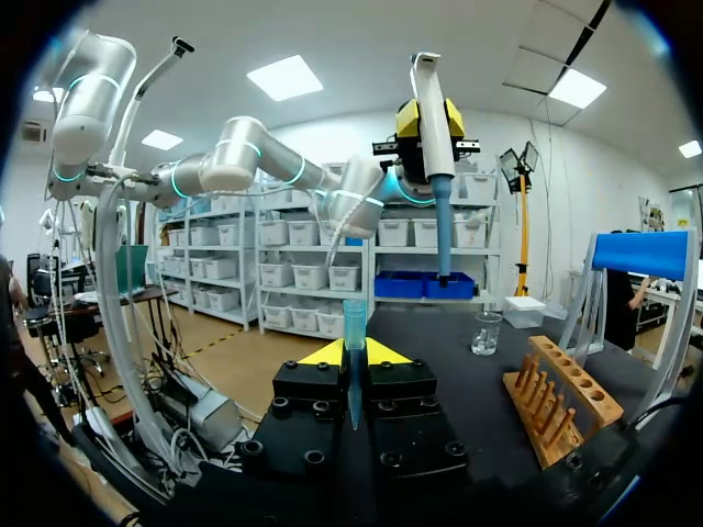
Q1. camera to the point at [365, 224] distance pls
Report lengths in metres. Tell me briefly.
A1. I'd say 0.44 m.

Q2. Identify whichever of the point at [297, 244] and the point at [491, 392] lies farther from the camera. Tell me briefly.
A2. The point at [297, 244] lies farther out.

Q3. Could you estimate how far the point at [220, 367] is from the camera in metres? Tell me briefly.
A3. Maybe 1.51 m.

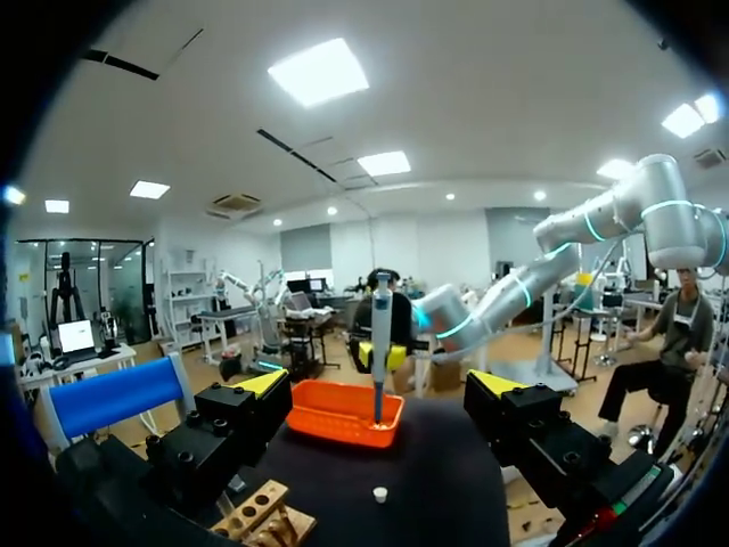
Q4. camera to the point at [502, 137] distance pls
Report lengths in metres. Tell me briefly.
A4. I'd say 2.12 m.

Q5. Identify whichever of the point at [456, 375] and the point at [467, 180] lies farther from the camera. Tell me briefly.
A5. The point at [467, 180] lies farther out.

Q6. Could you estimate how far the point at [480, 140] is from the camera in metres? Tell me briefly.
A6. Maybe 2.28 m.

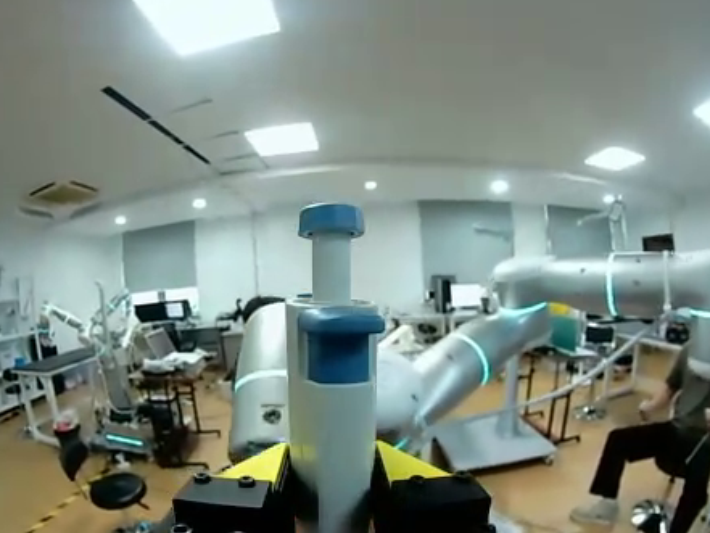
Q7. camera to the point at [610, 226] distance pls
Report lengths in metres. Tell me briefly.
A7. I'd say 5.28 m.

Q8. Identify whichever of the point at [239, 268] and the point at [174, 163] lies farther from the camera. Tell me briefly.
A8. The point at [239, 268] lies farther out.

Q9. Could you estimate how far the point at [242, 210] is from the camera in metres? Tell me briefly.
A9. Maybe 5.20 m.

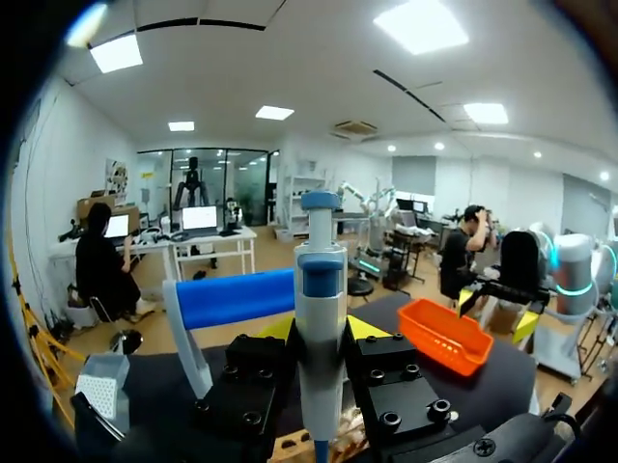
Q10. camera to the point at [228, 104] distance pls
Report lengths in metres. Tell me briefly.
A10. I'd say 2.64 m.

Q11. Identify whichever of the point at [172, 126] and the point at [417, 100] lies farther from the camera. Tell me briefly.
A11. The point at [172, 126] lies farther out.

Q12. Could you estimate how far the point at [297, 383] is from the camera in metres? Tell me briefly.
A12. Maybe 0.37 m.

